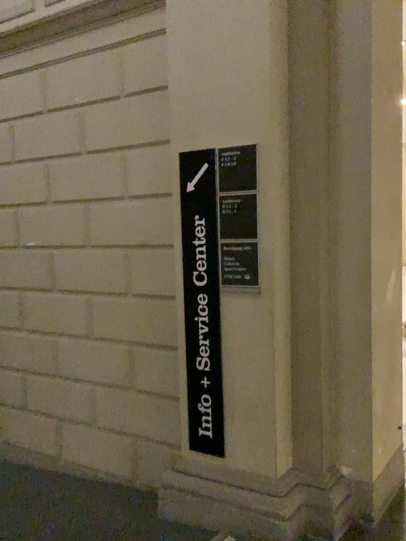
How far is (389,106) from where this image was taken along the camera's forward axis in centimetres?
261

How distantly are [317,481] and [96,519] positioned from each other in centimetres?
116

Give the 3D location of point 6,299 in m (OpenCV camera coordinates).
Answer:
(-1.35, 0.20, 3.77)

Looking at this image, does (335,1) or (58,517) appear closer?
(335,1)

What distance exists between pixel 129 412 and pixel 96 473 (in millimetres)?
539

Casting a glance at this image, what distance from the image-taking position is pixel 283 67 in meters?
2.46

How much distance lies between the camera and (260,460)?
2.56 metres

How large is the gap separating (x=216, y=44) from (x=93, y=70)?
96 centimetres

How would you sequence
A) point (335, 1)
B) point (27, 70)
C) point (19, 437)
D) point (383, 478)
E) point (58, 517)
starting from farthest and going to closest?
point (19, 437), point (27, 70), point (58, 517), point (383, 478), point (335, 1)

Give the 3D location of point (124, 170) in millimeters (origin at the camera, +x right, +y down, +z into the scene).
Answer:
(-443, -565, 3087)

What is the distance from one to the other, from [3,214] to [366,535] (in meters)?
2.91

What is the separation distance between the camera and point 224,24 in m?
2.47

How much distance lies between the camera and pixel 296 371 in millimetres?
2626

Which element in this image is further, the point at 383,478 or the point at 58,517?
the point at 58,517

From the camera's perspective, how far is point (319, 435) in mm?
2665

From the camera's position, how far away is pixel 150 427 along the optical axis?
10.2 ft

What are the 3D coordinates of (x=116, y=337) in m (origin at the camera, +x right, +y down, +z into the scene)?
(-0.51, 0.39, 3.21)

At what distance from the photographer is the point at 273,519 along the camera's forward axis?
2474 mm

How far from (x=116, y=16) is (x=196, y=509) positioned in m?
2.64

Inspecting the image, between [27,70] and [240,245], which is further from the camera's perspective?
[27,70]

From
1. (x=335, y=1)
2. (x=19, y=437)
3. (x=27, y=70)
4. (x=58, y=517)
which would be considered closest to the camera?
(x=335, y=1)

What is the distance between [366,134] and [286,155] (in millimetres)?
387

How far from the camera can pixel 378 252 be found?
2.54 meters
